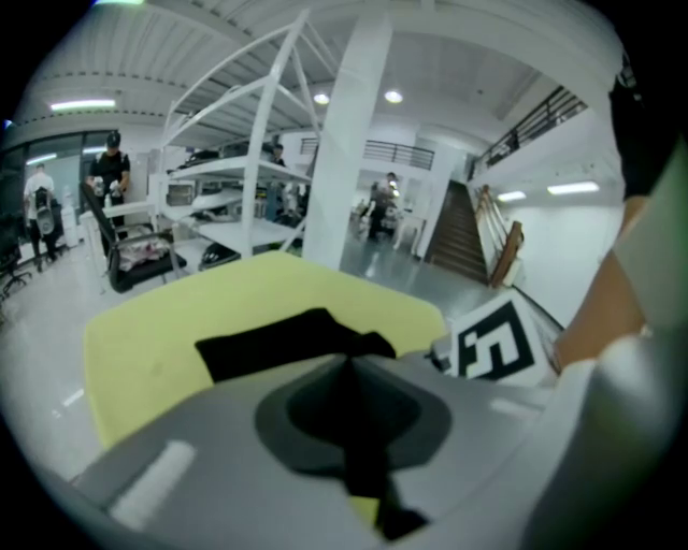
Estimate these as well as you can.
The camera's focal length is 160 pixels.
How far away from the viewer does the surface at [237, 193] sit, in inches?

around 43.2 in

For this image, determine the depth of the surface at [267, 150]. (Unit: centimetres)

around 554.8 cm

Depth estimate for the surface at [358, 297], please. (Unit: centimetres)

around 43.0 cm

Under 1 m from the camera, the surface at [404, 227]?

no

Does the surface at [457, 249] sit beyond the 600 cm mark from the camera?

no

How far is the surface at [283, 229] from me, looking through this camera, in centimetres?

around 121.0 cm

